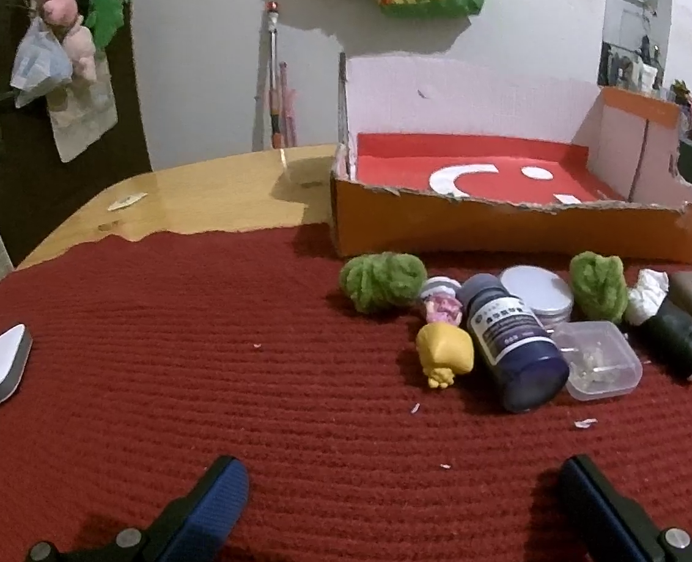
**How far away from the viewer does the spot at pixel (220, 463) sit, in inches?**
3.7

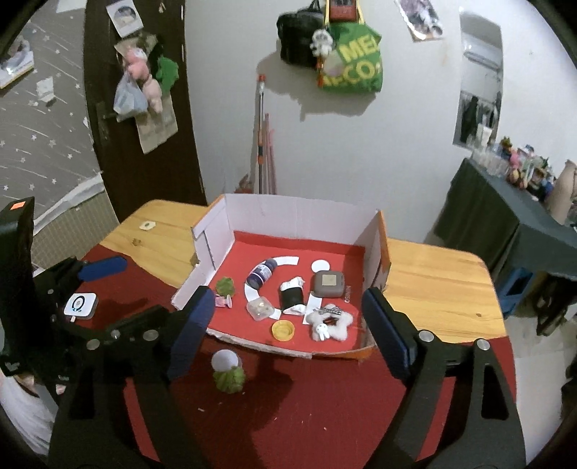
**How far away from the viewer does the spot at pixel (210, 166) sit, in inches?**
57.2

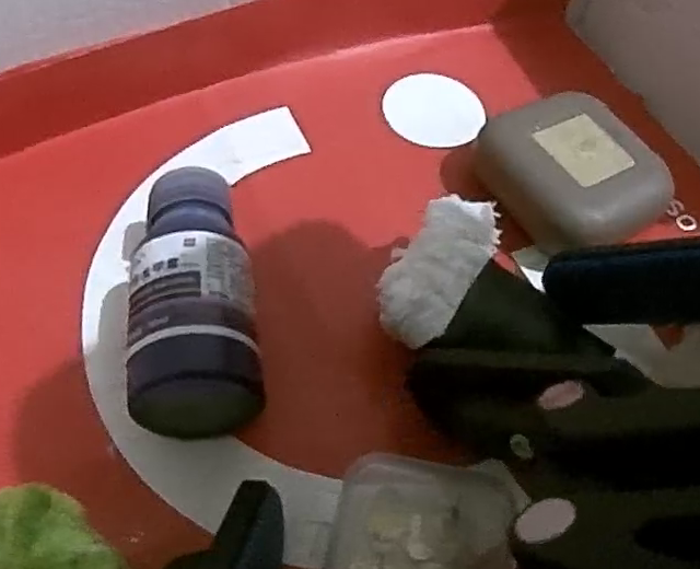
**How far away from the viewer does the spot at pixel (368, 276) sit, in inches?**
6.4

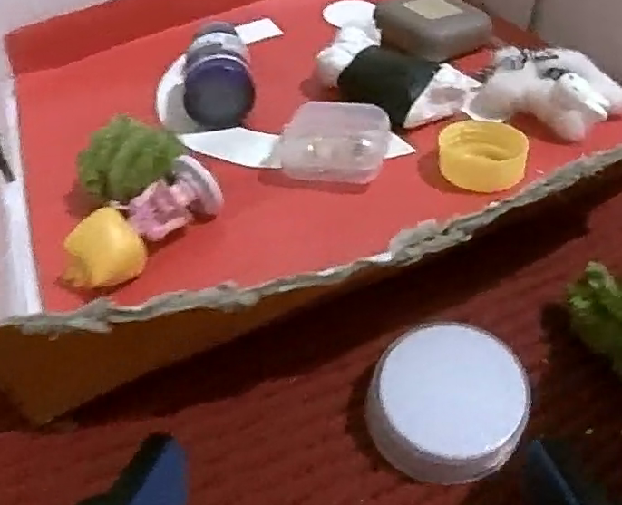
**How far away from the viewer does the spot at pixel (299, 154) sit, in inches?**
7.0

